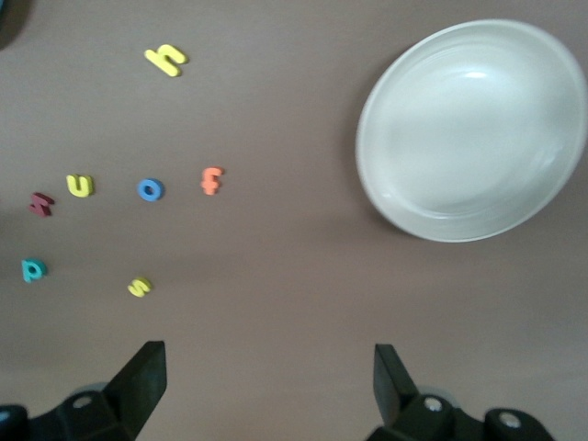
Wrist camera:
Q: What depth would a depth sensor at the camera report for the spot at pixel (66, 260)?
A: 44.3 centimeters
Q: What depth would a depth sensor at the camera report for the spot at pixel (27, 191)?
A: 41.2 centimeters
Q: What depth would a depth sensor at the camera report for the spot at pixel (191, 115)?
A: 36.2 centimeters
